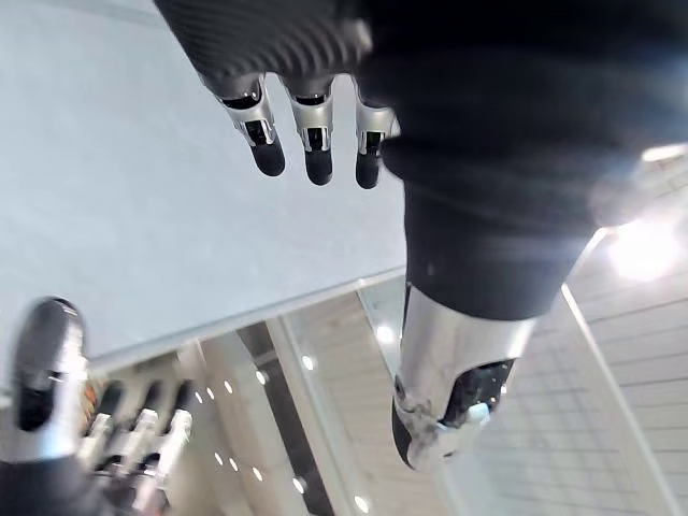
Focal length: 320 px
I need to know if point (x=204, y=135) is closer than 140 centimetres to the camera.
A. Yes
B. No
A
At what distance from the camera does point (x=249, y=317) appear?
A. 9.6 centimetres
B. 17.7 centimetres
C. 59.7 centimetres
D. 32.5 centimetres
C
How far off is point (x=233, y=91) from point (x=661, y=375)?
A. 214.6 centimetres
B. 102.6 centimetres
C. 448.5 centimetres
A
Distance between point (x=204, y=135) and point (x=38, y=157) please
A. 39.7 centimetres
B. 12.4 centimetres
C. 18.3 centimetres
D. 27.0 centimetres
D
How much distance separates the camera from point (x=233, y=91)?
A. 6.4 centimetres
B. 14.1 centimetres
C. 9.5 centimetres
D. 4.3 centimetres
C
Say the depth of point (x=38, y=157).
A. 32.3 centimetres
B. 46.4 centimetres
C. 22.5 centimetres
B
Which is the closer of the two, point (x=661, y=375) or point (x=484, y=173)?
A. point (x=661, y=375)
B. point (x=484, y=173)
B
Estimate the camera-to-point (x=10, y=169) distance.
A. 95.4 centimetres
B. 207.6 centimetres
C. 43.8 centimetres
C
